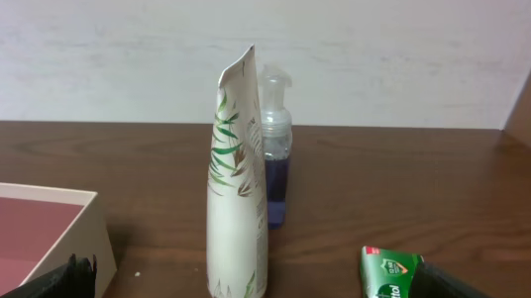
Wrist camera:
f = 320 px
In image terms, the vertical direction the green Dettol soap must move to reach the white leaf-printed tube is up.
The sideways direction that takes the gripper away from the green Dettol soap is left.
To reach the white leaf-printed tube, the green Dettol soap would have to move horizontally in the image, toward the left.
